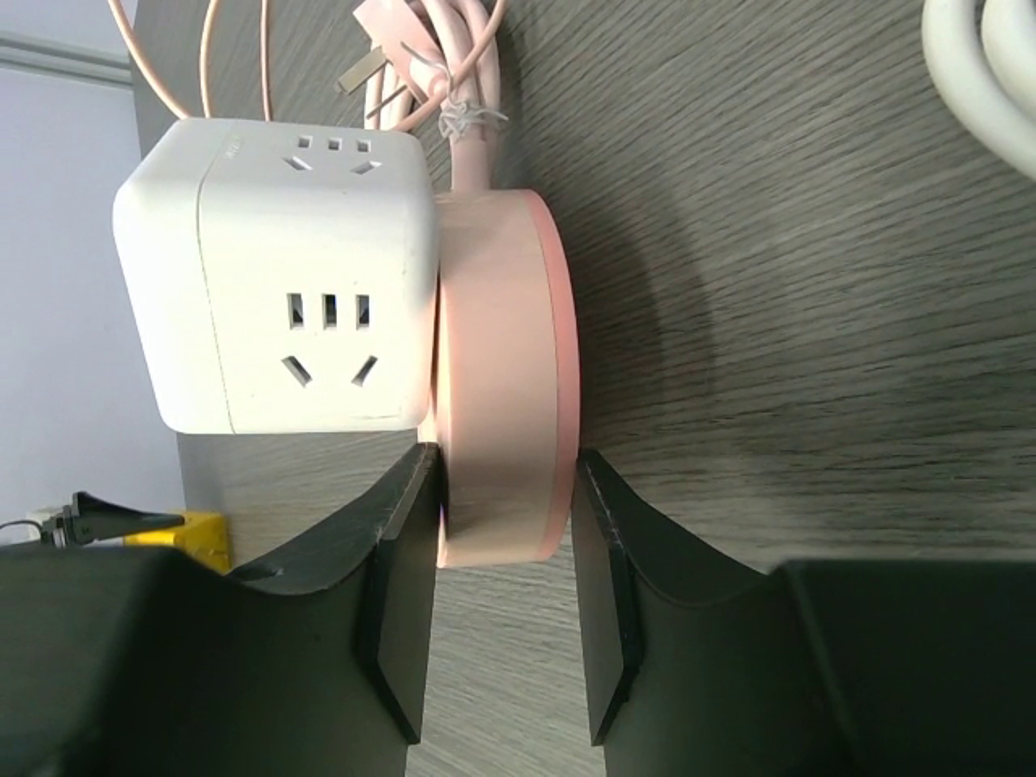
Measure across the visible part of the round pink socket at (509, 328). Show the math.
True size ≈ 8.7 cm
Endpoints: (504, 563), (512, 191)
Size in pixels = √((512 − 504)² + (563 − 191)²) = 372 px
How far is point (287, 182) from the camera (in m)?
0.117
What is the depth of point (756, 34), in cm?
13.5
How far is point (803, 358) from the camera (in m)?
0.135
